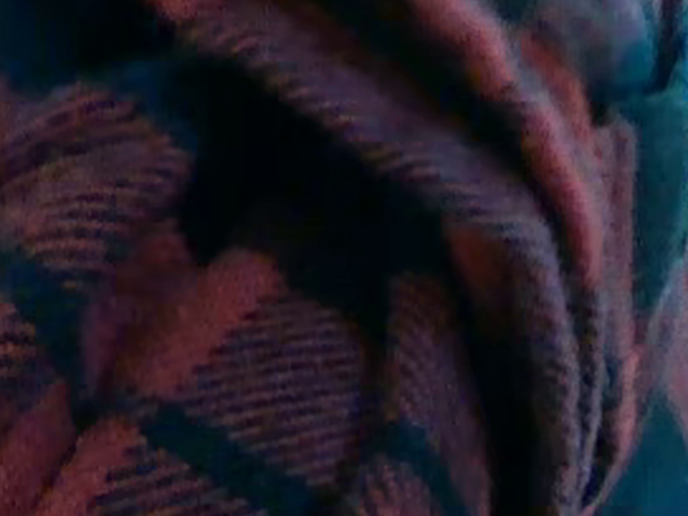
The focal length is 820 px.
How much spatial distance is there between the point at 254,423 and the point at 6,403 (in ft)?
0.065

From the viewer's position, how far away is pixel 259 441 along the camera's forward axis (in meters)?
0.066

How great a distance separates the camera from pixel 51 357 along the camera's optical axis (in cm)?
6.7

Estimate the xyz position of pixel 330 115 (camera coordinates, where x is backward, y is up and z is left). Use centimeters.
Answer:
(-7.2, 1.2, 0.1)

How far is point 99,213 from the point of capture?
7.0cm

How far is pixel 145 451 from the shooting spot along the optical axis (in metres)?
0.065

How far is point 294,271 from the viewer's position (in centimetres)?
7.3

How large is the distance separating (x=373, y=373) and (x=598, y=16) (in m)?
0.046

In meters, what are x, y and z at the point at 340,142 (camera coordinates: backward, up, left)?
(-0.073, 0.010, 0.000)

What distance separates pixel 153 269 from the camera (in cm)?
7.1

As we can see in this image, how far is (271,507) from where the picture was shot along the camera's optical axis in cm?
6.5

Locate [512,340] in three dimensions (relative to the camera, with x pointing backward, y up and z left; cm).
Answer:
(-7.1, -0.7, -1.5)

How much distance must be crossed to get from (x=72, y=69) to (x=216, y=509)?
0.134 feet

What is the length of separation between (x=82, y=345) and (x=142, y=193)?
0.045 feet

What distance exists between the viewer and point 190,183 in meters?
0.074

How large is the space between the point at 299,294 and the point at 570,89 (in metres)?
0.035

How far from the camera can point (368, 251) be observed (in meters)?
0.076

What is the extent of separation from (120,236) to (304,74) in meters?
0.021
